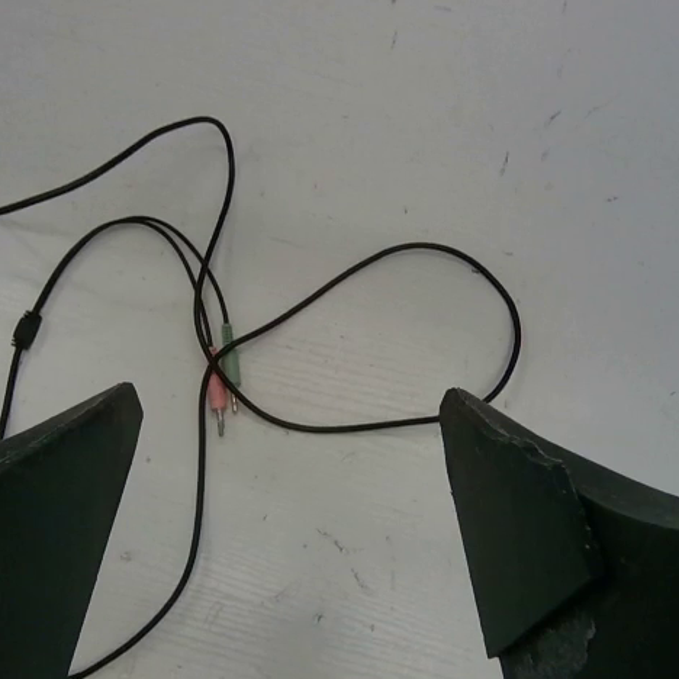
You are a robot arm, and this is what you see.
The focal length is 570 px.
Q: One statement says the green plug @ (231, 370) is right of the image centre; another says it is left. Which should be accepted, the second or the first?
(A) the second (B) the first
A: A
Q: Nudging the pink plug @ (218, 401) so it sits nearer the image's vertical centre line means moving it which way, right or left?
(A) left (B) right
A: B
